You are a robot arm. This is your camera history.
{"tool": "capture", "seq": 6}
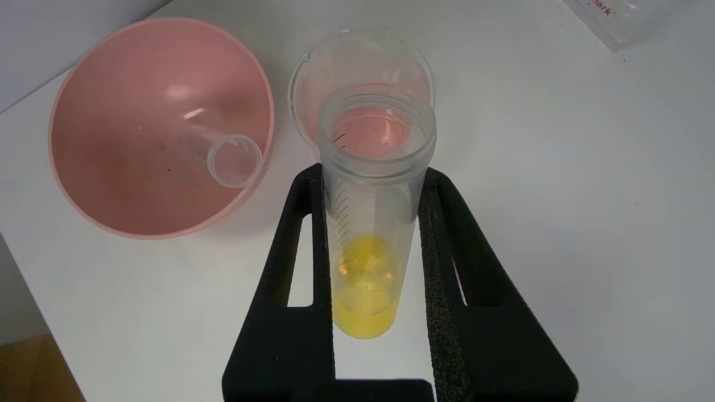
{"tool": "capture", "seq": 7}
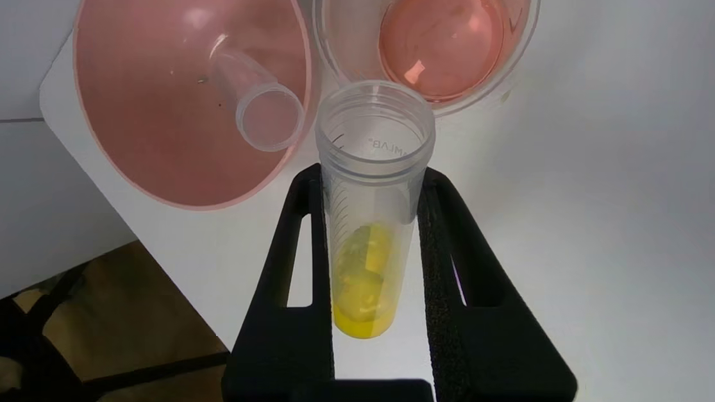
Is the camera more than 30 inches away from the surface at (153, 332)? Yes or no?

yes

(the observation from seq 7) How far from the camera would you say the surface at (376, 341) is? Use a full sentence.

The picture puts the surface at (376, 341) at a depth of 12.2 inches.

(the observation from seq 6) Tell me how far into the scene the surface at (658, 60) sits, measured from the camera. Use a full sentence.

The distance from the camera to the surface at (658, 60) is 13.3 inches.

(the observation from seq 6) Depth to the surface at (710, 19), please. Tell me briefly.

The surface at (710, 19) is at a depth of 13.5 inches.

